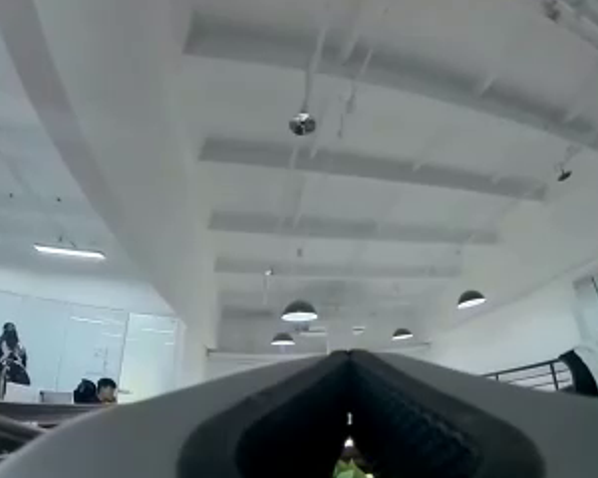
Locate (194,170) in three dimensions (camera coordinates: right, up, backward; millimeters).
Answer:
(-1425, 902, -3946)

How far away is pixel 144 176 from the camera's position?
224.9 cm

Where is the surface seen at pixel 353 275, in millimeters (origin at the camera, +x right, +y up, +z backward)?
(1157, -802, -6361)

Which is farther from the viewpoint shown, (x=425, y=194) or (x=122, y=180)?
(x=425, y=194)

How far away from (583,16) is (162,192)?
4.21 meters

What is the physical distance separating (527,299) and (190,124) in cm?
689.9

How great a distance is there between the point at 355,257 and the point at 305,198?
7.268 ft

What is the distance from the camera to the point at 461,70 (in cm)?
242.2

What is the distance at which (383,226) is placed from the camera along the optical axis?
5.30m

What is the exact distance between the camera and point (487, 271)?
5888mm

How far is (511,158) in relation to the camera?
356.4 cm

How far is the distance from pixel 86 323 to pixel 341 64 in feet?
20.42

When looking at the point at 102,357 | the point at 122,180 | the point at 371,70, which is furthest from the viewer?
the point at 102,357

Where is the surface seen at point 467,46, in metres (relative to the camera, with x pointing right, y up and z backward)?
(1.538, 1.786, -2.177)

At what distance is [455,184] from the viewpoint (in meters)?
4.00

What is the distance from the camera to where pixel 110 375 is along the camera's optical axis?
16.476 feet

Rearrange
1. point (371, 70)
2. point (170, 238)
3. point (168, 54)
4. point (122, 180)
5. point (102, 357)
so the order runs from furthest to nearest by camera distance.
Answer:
point (102, 357) > point (170, 238) > point (371, 70) > point (168, 54) > point (122, 180)

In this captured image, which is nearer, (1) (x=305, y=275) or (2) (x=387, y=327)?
(1) (x=305, y=275)

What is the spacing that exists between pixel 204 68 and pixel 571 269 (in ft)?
20.96

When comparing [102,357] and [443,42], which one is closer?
[443,42]

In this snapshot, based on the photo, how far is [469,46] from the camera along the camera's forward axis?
217.4 cm

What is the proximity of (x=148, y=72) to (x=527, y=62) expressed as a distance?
11.367 ft

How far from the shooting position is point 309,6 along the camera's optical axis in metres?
2.03
